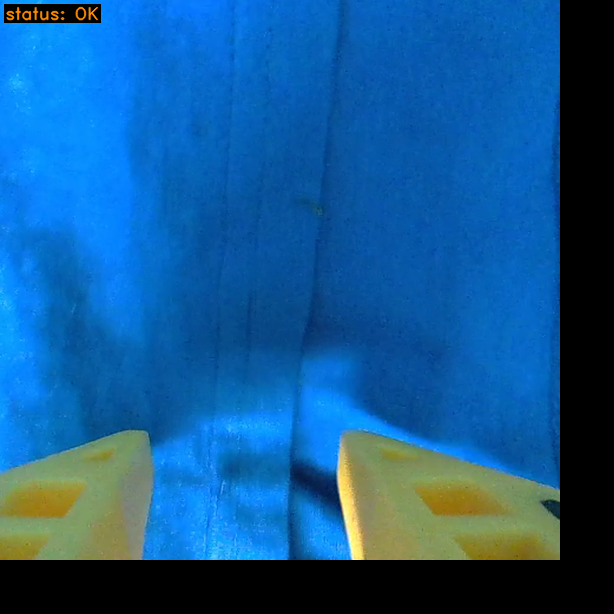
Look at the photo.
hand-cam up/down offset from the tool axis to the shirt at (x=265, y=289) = Up: 3 cm.
